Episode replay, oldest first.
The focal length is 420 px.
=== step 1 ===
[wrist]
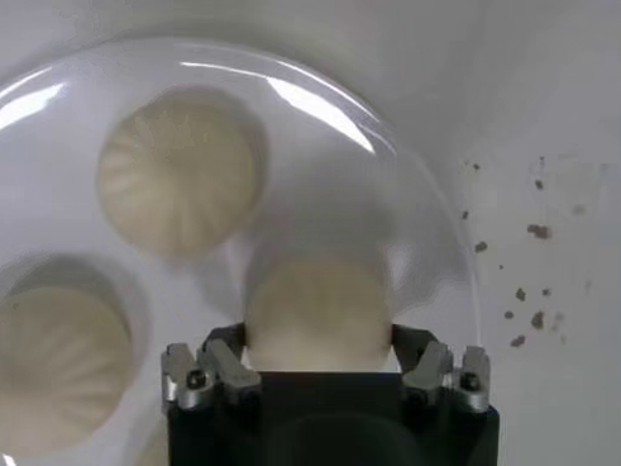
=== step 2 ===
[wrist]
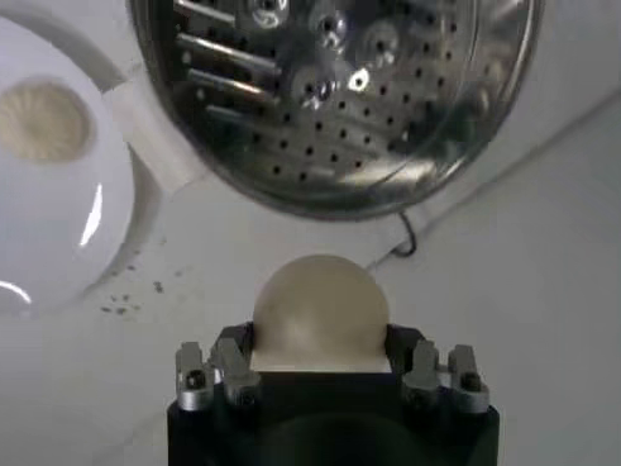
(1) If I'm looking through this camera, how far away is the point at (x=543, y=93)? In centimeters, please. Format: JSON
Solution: {"answer_cm": 57.7}
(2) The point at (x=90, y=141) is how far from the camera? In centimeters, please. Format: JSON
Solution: {"answer_cm": 44.7}
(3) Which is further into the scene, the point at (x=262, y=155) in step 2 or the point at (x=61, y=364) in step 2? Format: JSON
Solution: {"answer": "point at (x=61, y=364) in step 2"}
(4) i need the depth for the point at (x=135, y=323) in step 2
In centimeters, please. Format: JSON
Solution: {"answer_cm": 53.8}
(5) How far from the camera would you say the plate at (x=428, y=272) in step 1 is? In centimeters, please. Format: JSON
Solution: {"answer_cm": 25.2}
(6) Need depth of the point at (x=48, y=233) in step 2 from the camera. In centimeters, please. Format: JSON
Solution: {"answer_cm": 47.4}
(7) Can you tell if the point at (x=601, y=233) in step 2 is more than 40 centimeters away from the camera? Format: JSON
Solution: {"answer": true}
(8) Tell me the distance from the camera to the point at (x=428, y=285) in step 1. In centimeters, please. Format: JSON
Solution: {"answer_cm": 25.2}
